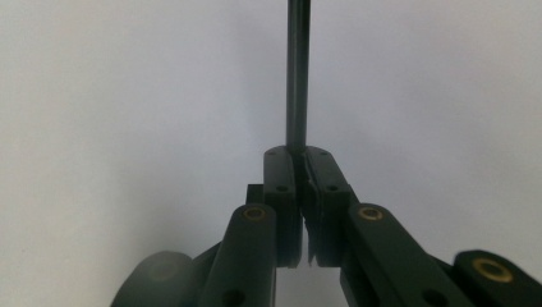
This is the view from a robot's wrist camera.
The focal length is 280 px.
foreground pick, point (x=336, y=259) vs point (x=131, y=255) - Point (x=336, y=259).
distance point (x=202, y=81) to point (x=336, y=259) - 13 centimetres.
point (x=427, y=26) z-depth - 16 centimetres.
point (x=385, y=140) or point (x=298, y=28) in front - Point (x=298, y=28).
camera-to-point (x=96, y=191) distance - 16 centimetres.
camera-to-point (x=202, y=81) distance - 17 centimetres.
Euclidean distance point (x=427, y=26) to point (x=298, y=28) - 12 centimetres.
